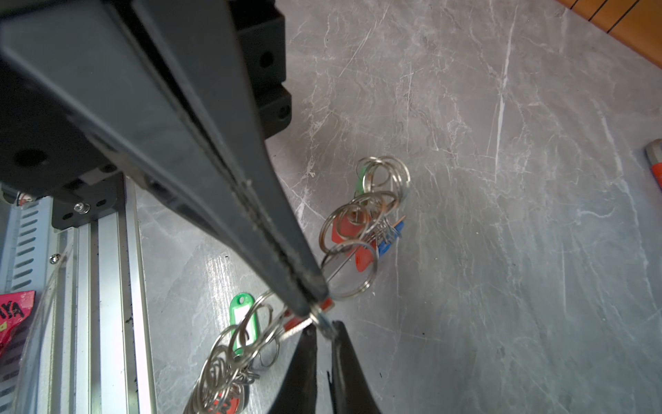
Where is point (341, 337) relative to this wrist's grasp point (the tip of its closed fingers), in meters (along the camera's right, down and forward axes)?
(0.008, -0.005, -0.013)

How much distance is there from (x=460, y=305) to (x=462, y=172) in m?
0.136

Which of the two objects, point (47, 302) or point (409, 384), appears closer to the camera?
point (409, 384)

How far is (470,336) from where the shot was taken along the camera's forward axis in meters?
0.201

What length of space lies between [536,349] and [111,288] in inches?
15.39

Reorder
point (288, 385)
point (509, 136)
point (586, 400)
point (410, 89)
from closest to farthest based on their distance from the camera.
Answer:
point (288, 385) < point (586, 400) < point (509, 136) < point (410, 89)

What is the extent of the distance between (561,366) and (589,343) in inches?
1.29

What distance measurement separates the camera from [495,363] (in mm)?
193

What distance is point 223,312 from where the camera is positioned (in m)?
0.215

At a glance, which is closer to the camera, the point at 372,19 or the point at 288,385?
the point at 288,385

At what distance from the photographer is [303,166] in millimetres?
277

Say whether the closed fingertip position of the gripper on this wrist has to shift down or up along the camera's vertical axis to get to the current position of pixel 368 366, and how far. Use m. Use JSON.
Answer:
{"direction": "down", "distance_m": 0.080}

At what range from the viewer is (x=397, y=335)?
20.3 cm

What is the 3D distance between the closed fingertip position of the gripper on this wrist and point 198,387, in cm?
15.8

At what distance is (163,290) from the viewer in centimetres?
22.5

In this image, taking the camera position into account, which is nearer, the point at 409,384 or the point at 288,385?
the point at 288,385

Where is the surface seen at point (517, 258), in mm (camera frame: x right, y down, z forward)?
(189, 54, 226)

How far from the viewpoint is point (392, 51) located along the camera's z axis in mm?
356

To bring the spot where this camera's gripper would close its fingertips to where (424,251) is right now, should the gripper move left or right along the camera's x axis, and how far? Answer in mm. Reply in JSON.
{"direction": "right", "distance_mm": 102}

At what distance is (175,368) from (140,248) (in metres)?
0.118

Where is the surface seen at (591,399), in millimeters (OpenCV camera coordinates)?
(209, 146, 181)

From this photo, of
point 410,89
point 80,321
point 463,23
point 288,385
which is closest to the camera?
point 288,385

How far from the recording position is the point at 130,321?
0.217 m

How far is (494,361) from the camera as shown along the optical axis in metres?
0.193

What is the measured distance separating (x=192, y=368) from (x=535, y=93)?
0.491m

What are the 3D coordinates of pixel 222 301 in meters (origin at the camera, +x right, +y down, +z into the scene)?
(-0.094, 0.089, 0.220)

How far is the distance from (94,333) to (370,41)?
47.5cm
